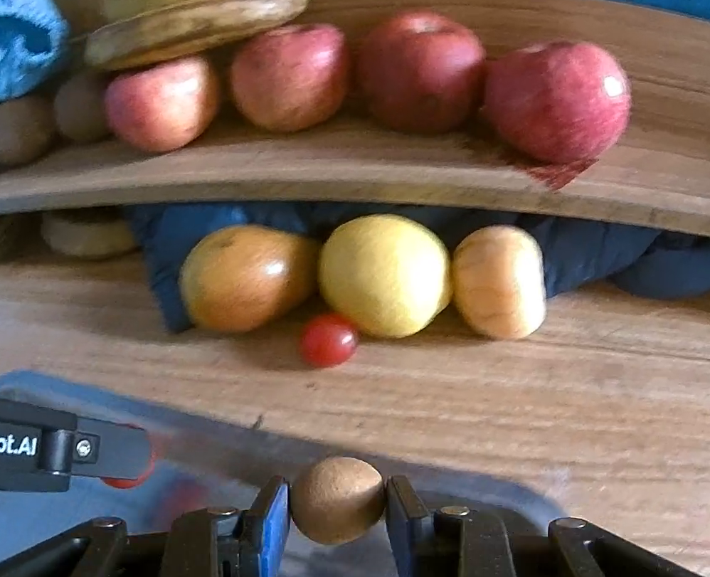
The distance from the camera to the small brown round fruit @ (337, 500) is 12.8 cm.
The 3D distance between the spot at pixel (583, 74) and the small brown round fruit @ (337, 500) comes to 19.1 cm.
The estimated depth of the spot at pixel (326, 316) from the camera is 23.9 cm.
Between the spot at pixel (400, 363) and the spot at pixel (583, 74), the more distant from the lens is the spot at pixel (400, 363).
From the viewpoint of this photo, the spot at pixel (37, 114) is 30.4 cm away.
